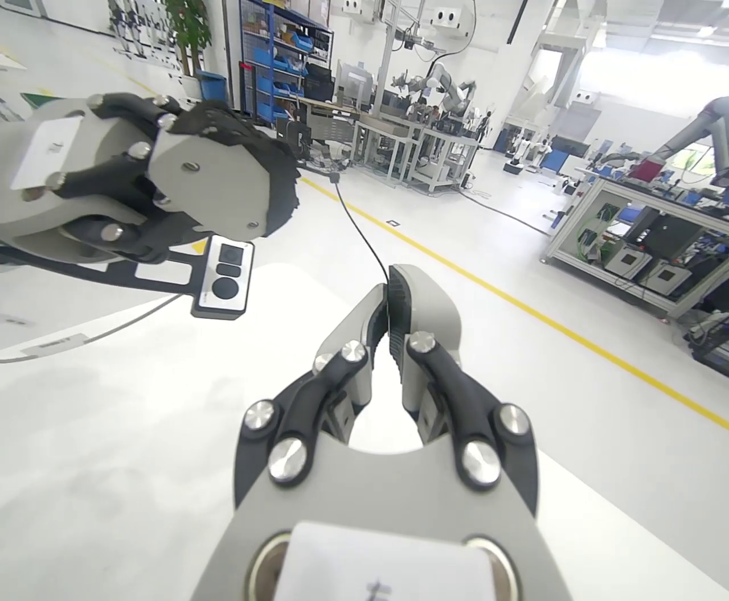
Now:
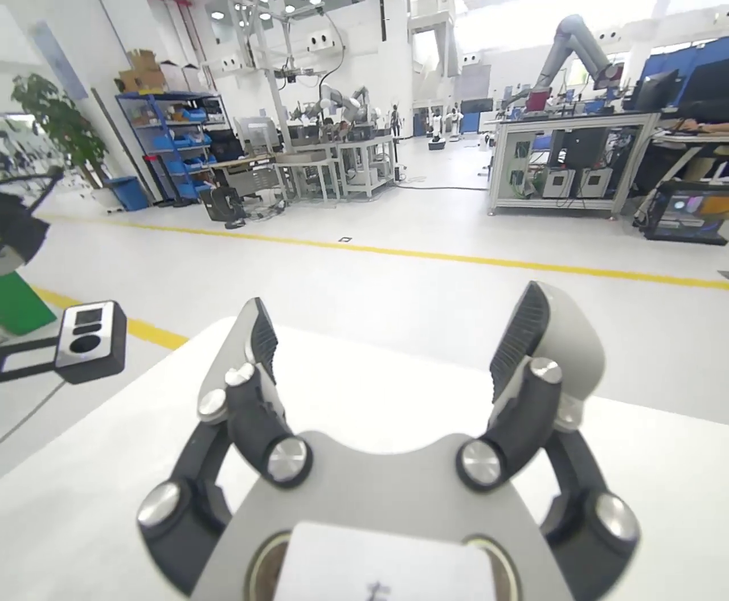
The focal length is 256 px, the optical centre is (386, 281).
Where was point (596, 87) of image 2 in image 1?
[714, 183]
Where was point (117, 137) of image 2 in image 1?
[224, 33]
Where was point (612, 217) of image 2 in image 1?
[666, 319]
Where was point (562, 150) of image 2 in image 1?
[646, 230]
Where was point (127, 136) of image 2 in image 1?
[234, 36]
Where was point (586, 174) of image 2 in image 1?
[661, 266]
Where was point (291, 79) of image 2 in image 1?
[408, 45]
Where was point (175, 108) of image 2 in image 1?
[287, 28]
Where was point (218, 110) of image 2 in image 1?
[325, 47]
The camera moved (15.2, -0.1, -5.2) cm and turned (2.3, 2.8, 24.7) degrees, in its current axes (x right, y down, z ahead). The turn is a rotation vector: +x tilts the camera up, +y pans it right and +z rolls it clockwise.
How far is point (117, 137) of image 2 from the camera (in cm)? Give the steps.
Same point in image 1: (224, 33)
Lens distortion: small
Corrected for the turn = (224, 33) rotated by (-2.3, -2.8, -24.7) degrees = (123, 135)
Disparity in x = 123 - 117 = 6 px, too small to triangulate
Depth by eye ≈ 362.7 cm
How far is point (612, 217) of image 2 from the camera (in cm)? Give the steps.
Same point in image 1: (666, 319)
Lens distortion: small
Corrected for the turn = (666, 319) rotated by (-2.3, -2.8, -24.7) degrees = (632, 215)
Disparity in x = 632 - 612 = 20 px
Pixels from centre = 632 - 386 = 246 px
Depth = (focal length × move right - pixels from centre × move ahead) / disparity = (256 × 15.2 - 246 × (-5.2)) / 20 = (3891.2 - (-1279.2)) / 20 = 5170.4 / 20 = 258.5 cm
